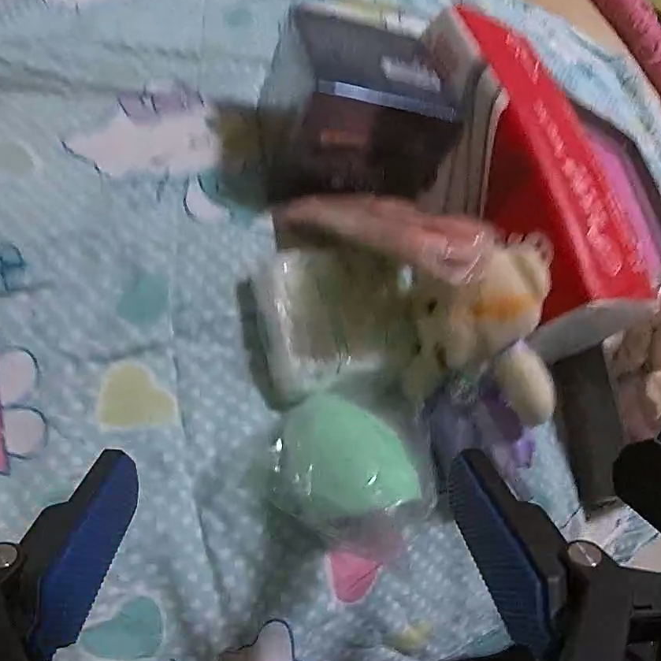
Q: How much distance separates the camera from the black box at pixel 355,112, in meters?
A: 0.184 m
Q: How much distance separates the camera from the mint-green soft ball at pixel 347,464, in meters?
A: 0.149 m
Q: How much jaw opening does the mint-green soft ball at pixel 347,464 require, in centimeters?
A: 4.2 cm
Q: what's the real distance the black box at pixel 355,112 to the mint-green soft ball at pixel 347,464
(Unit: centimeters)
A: 13.7 cm
